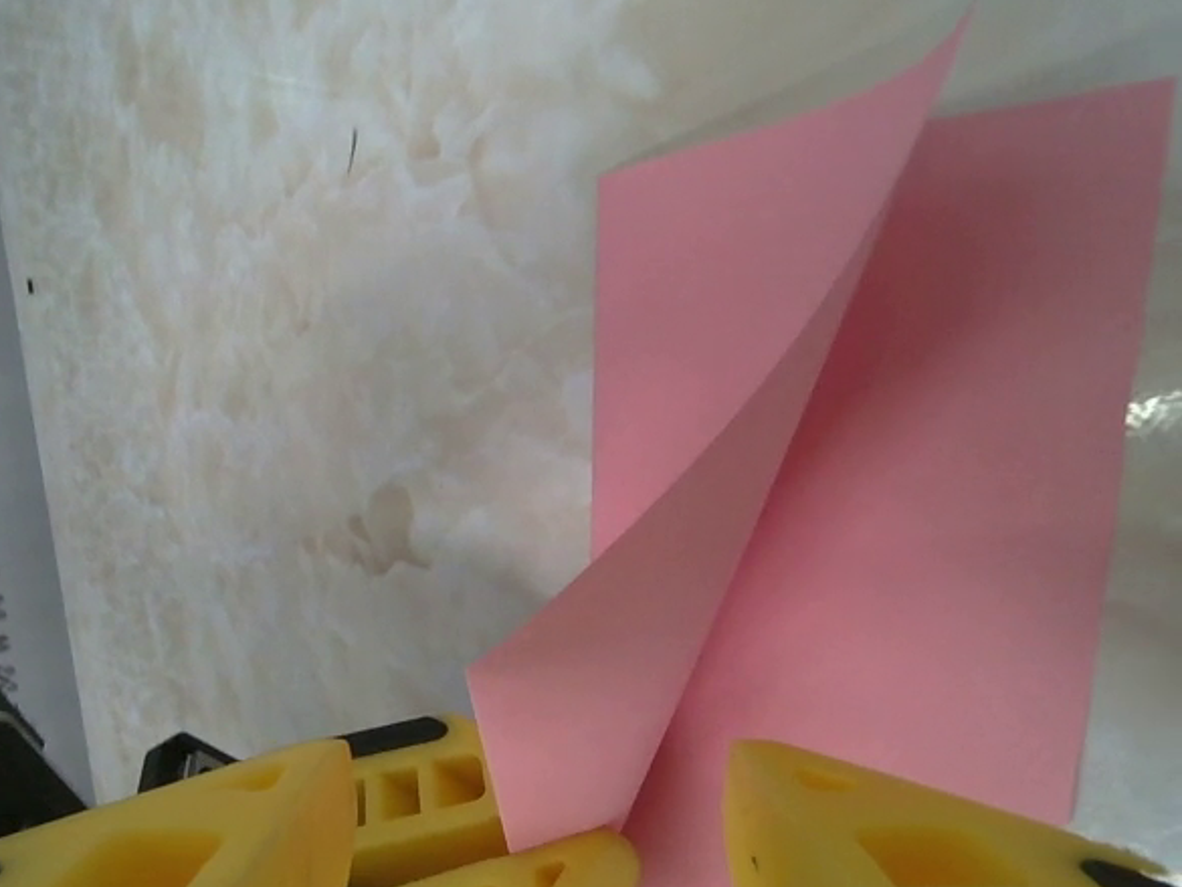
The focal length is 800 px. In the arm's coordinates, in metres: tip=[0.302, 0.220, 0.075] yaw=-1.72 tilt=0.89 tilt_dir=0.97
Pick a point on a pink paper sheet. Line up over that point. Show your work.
Pink paper sheet: pixel (906, 629)
Where the gripper would land: (826, 651)
Error right in the picture ≈ 0.013 m
Error up in the picture ≈ 0.007 m
Picture right, in the arm's axes = (cos(yaw), sin(yaw)) = (cos(-1.72), sin(-1.72)) = (-0.149, -0.989)
Picture up, in the arm's axes = (-sin(yaw), cos(yaw)) = (0.989, -0.149)
Move = error right × picture right + error up × picture up = 0.013 × (-0.149, -0.989) + 0.007 × (0.989, -0.149) = (0.005, -0.014) m
Target = tip + move = (0.302, 0.220) + (0.005, -0.014) = (0.307, 0.206) m
Distance to move = √(0.005² + (-0.014)²) = 0.015 m
Lined up to begin with (within 0.02 m)? 0.015 < 0.02, so yes
